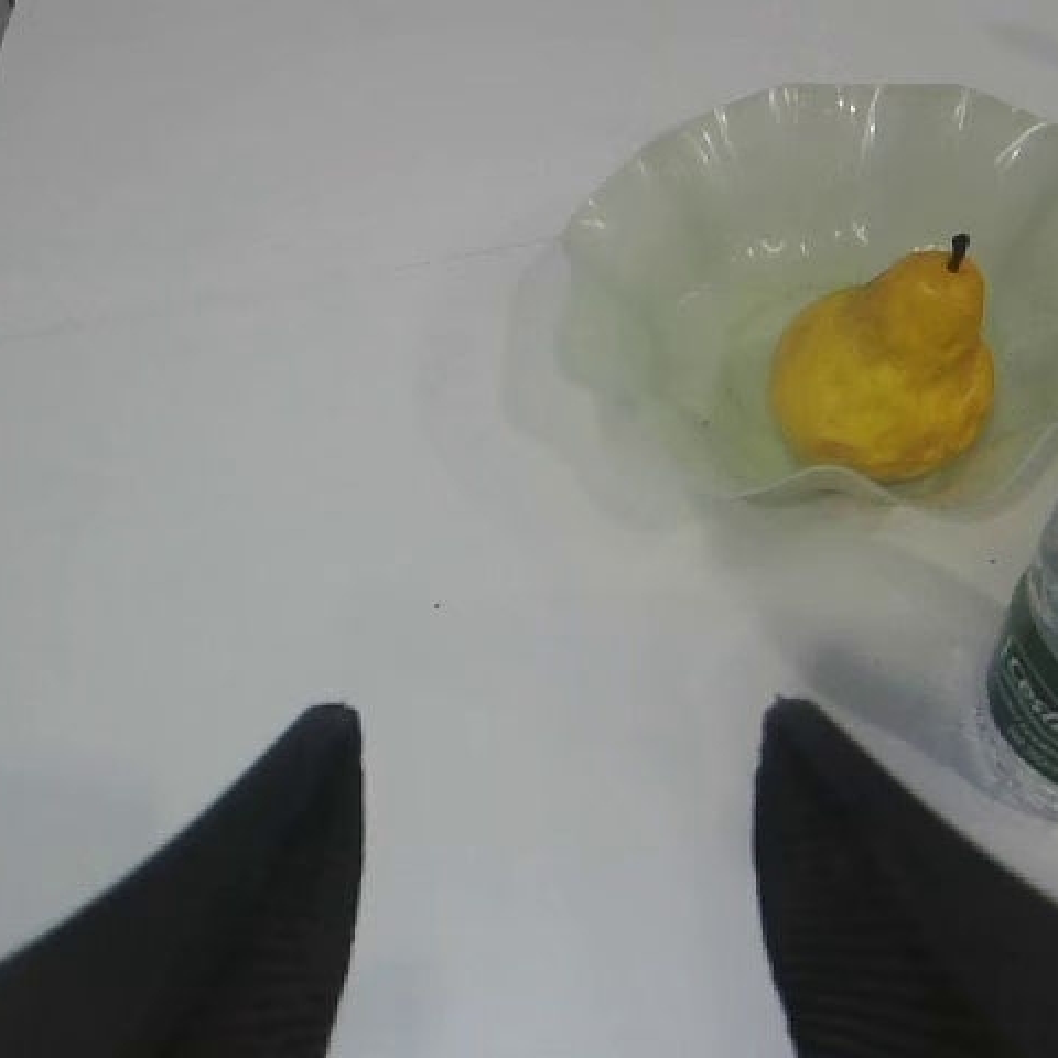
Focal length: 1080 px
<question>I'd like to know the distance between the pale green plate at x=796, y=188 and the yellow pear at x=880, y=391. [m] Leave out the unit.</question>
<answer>0.149</answer>
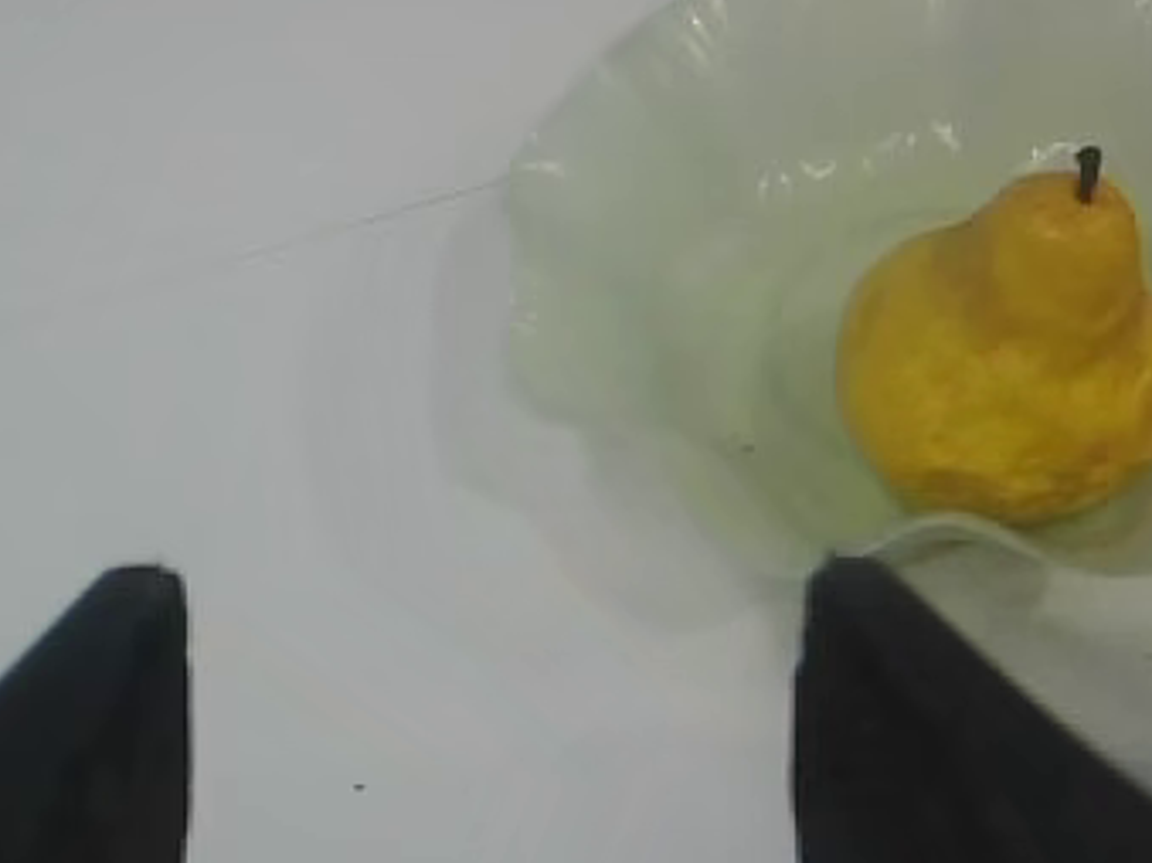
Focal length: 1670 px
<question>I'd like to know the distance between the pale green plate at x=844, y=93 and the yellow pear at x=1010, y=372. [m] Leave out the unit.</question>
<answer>0.143</answer>
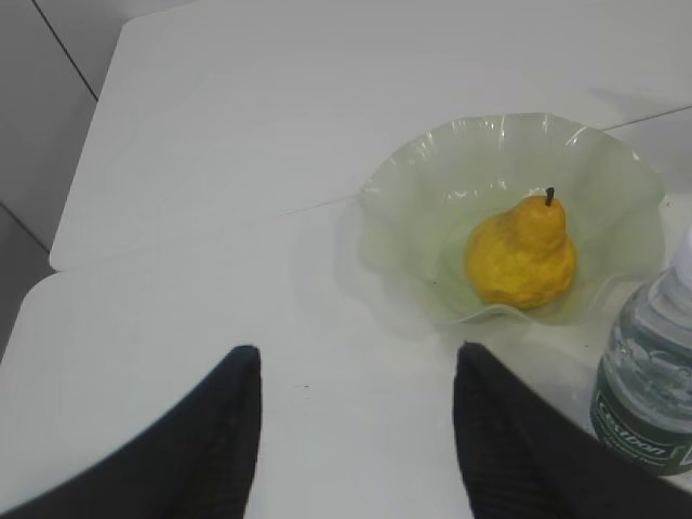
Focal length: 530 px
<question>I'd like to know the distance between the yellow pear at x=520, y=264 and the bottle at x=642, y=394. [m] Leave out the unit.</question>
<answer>0.124</answer>
